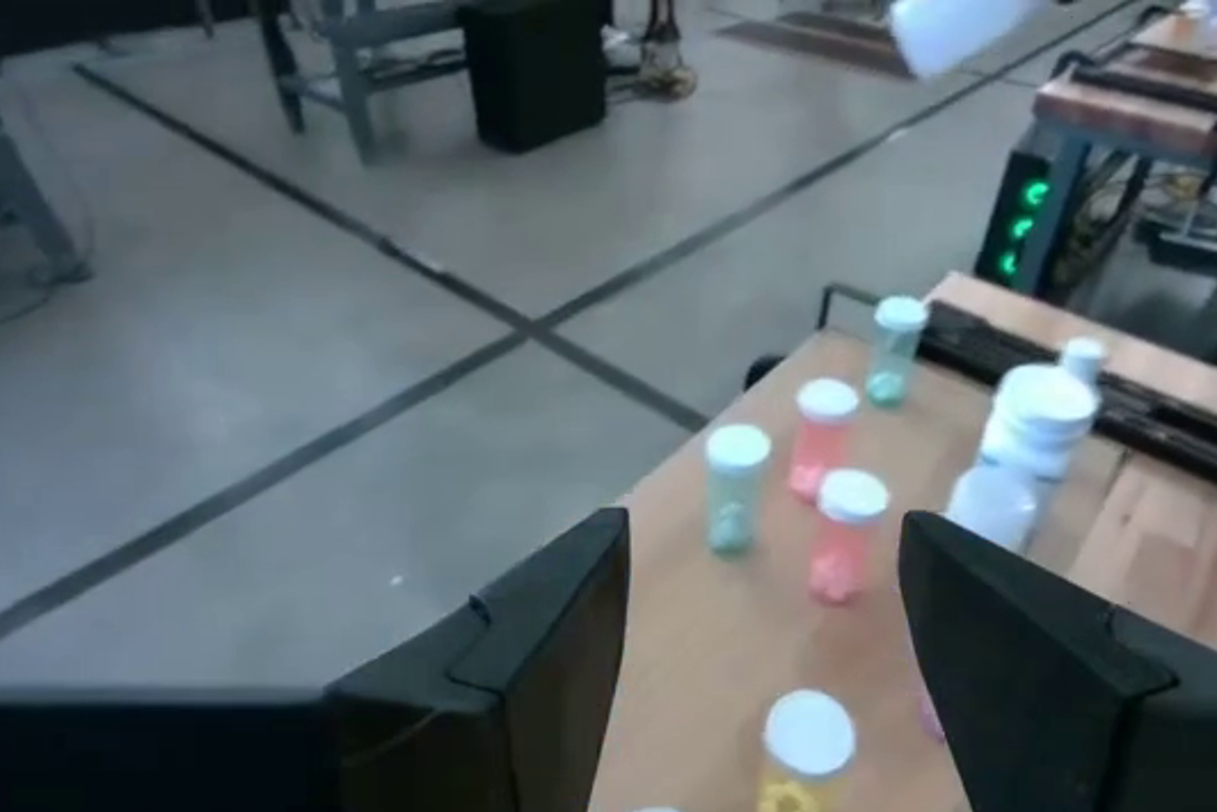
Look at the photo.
Question: Please check if the white cap at [810, 728]'s width goes beyond 6 cm. Reply YES or NO.
Answer: NO

Question: Which of the white cap at [810, 728] or the pink bottle at [826, 396] is the shorter distance from the camera?
Answer: The white cap

Question: Please determine how far apart the pink bottle at [826, 396] and the white cap at [810, 728] are. I need it in centimetres.
Answer: Approx. 16.6 cm

